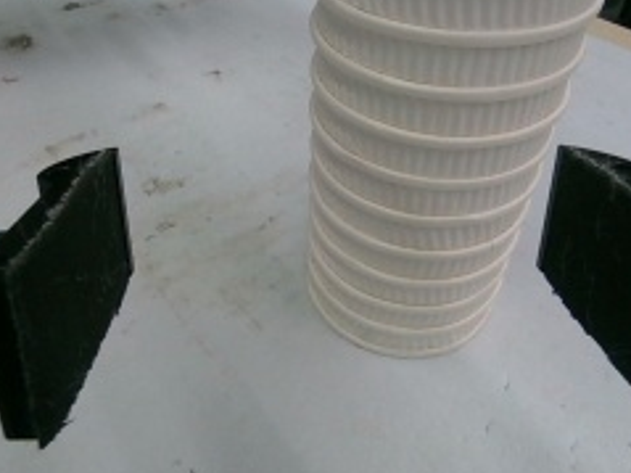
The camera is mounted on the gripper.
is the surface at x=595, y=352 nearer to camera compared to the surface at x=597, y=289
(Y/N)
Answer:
N.
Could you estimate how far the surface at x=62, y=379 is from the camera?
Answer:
8.0 centimetres.
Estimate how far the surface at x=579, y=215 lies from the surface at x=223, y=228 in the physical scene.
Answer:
19.4 centimetres.
